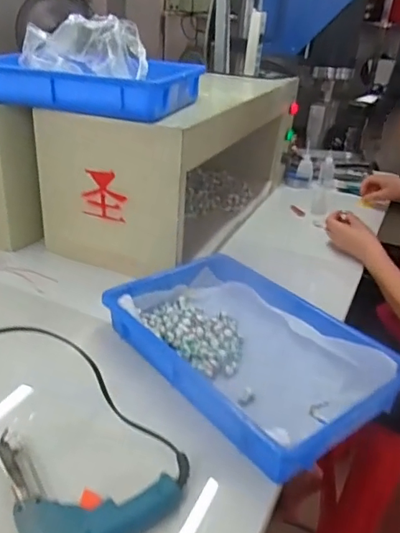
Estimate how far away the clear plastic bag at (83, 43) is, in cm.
90.1
